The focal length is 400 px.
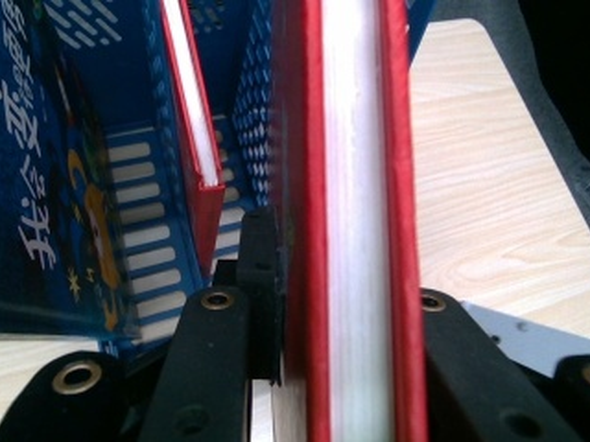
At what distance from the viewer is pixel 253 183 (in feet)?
1.37

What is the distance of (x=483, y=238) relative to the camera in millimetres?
496

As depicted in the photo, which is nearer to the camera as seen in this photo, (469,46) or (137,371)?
(137,371)

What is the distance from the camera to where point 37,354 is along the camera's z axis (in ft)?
1.12

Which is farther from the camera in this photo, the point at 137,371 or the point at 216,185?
the point at 216,185

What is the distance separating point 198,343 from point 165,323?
1.117ft

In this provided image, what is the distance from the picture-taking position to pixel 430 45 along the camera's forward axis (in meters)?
0.57

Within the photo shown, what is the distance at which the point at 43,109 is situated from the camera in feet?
0.66

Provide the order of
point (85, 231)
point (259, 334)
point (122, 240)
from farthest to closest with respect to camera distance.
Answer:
point (122, 240) > point (85, 231) > point (259, 334)

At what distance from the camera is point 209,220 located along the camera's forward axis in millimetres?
206

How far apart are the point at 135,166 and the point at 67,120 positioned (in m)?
0.17

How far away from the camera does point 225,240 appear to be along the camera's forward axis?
1.360ft

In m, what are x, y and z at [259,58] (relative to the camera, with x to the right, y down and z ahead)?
(-0.029, -0.127, 0.309)

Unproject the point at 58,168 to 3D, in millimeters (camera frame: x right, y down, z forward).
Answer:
(-128, -28, 205)

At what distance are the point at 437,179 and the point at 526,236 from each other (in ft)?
0.43

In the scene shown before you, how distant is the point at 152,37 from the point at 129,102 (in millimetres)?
159

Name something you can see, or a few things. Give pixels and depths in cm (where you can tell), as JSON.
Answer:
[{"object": "thin red book", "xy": [190, 139], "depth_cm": 17.0}, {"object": "blue book", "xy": [15, 185], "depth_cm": 14.5}, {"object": "rack", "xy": [246, 111], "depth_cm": 38.1}, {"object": "red covers", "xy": [397, 185]}]

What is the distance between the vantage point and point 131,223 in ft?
1.30
